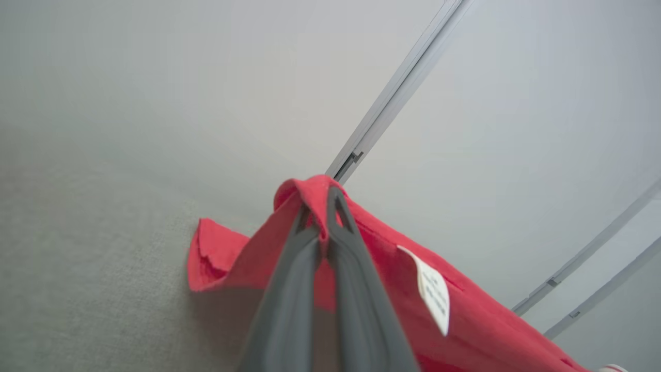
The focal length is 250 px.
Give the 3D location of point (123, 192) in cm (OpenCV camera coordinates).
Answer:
(-23.5, 1.7, 28.1)

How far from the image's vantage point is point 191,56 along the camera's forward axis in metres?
0.51

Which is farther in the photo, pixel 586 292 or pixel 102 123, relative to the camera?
pixel 586 292

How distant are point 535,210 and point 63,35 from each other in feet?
4.41

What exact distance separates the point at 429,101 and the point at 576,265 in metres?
1.02

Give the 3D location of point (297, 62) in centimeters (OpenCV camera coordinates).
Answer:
(-7.1, -25.2, 54.8)

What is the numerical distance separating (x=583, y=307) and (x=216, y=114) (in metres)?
1.44

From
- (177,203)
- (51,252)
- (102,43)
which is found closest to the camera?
(51,252)

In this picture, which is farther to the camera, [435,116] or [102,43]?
[435,116]

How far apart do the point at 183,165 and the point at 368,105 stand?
0.47m

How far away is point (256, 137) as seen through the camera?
0.60 metres

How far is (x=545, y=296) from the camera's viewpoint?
1.04 metres

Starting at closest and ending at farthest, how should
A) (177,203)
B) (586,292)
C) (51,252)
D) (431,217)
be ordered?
(51,252) < (177,203) < (431,217) < (586,292)

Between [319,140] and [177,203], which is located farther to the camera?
[319,140]

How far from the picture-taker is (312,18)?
0.52 m

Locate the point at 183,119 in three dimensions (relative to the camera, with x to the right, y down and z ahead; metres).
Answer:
(-0.331, -0.132, 0.562)

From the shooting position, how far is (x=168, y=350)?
7.11 inches

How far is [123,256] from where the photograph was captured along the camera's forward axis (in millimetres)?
218

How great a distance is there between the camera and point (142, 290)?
0.20 meters

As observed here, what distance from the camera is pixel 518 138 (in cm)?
71.2

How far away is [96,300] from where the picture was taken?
0.588 ft

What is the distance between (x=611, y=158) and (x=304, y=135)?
1008mm

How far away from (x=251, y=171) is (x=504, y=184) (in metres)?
0.76
